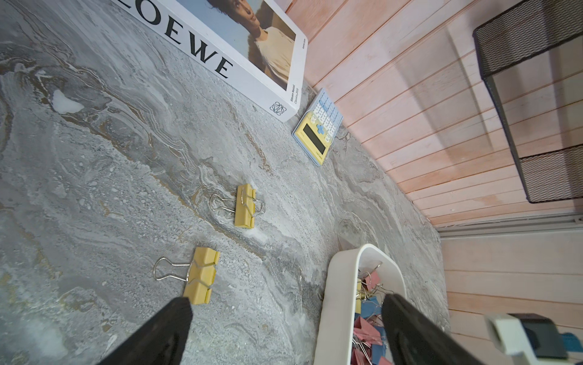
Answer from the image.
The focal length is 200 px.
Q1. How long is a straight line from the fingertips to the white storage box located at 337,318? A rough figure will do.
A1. ~23 centimeters.

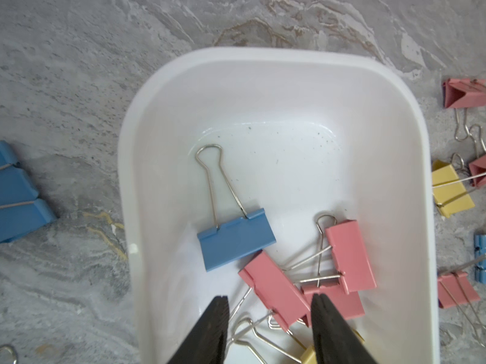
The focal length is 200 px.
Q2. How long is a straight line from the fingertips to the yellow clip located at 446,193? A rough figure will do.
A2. ~20 centimeters.

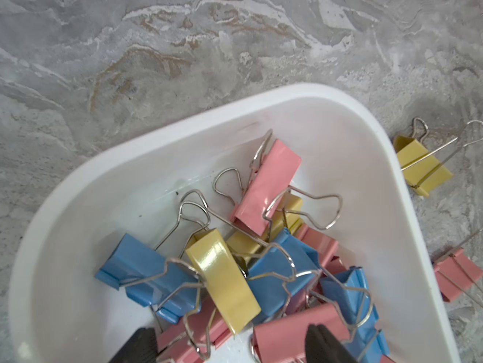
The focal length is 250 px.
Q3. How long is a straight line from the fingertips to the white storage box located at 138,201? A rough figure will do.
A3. ~8 centimeters.

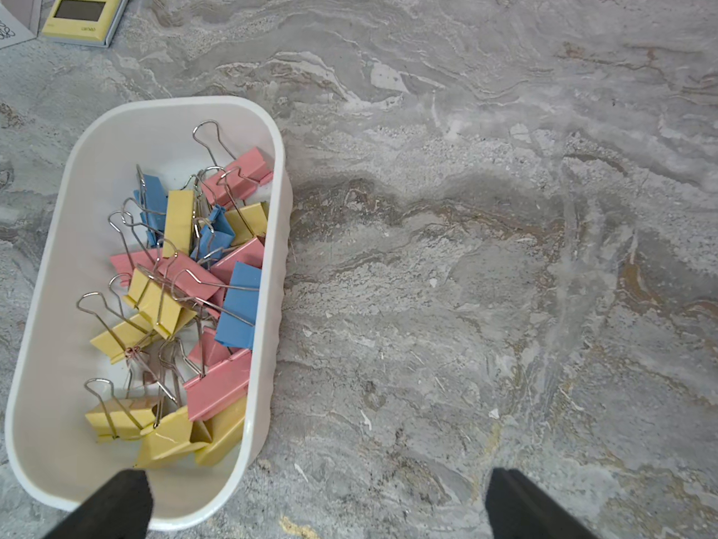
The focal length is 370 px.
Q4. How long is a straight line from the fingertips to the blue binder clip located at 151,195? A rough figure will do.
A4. ~28 centimeters.

